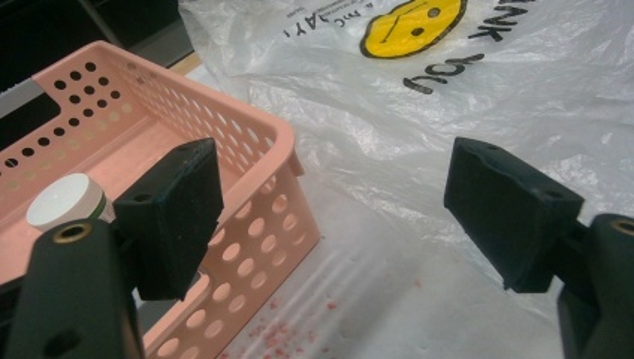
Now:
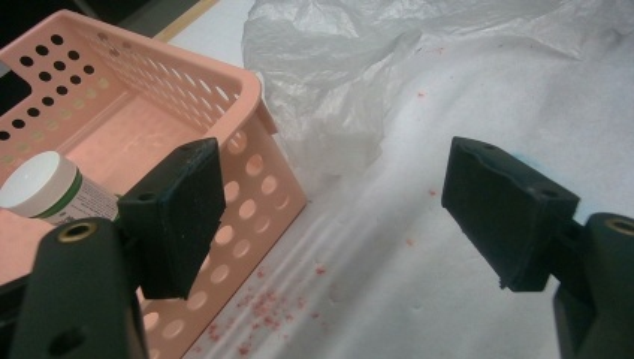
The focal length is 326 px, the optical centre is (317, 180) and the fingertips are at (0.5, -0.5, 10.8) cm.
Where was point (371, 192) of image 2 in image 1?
[383, 233]
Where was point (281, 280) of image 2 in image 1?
[293, 313]
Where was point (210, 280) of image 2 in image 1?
[227, 309]
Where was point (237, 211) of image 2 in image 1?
[259, 245]
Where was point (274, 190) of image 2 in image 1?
[293, 227]
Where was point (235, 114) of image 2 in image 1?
[270, 161]
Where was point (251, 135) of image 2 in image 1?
[280, 177]
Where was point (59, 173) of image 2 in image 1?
[88, 194]
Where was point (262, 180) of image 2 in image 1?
[284, 217]
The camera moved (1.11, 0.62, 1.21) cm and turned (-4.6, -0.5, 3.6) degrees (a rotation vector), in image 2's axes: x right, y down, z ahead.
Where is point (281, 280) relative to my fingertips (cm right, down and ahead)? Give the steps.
Same point in image 1: (293, 313)
Lens distortion: small
With the camera's turn undone = (293, 313) rotated by (4.6, 0.5, -3.6) degrees = (304, 284)
Disparity in x = 304 - 281 = 23 px
Pixels from centre = 304 - 317 = -13 px
Depth = (focal length × move right - pixels from centre × move ahead) / disparity = (326 × 1.11 - (-13) × 1.21) / 23 = (361.86 - (-15.73)) / 23 = 377.59 / 23 = 16.4 cm
Right of the camera = (x - centre x) × depth / focal length = (281 - 317) × 16.4 / 326 = -1.8 cm
Down from the camera = (y - centre y) × depth / focal length = (280 - 180) × 16.4 / 326 = 5.0 cm
From the fingertips = (right, down, depth) - fingertips = (-1.8, 5.0, 16.4) - (0.5, -0.5, 10.8) = (-2.3, 5.5, 5.6) cm
Between the fingers? no
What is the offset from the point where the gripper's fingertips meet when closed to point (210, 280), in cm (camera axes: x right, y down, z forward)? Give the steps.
Same point in image 1: (227, 309)
Lens distortion: small
With the camera's turn undone = (227, 309) rotated by (4.6, 0.5, -3.6) degrees = (240, 284)
Disparity in x = 240 - 210 = 30 px
Pixels from centre = 240 - 317 = -77 px
Depth = (focal length × move right - pixels from centre × move ahead) / disparity = (326 × 1.11 - (-77) × 1.21) / 30 = (361.86 - (-93.17)) / 30 = 455.03 / 30 = 15.2 cm
Right of the camera = (x - centre x) × depth / focal length = (210 - 317) × 15.2 / 326 = -5.0 cm
Down from the camera = (y - centre y) × depth / focal length = (280 - 180) × 15.2 / 326 = 4.7 cm
From the fingertips = (right, down, depth) - fingertips = (-5.0, 4.7, 15.2) - (0.5, -0.5, 10.8) = (-5.5, 5.2, 4.4) cm
Between the fingers? no
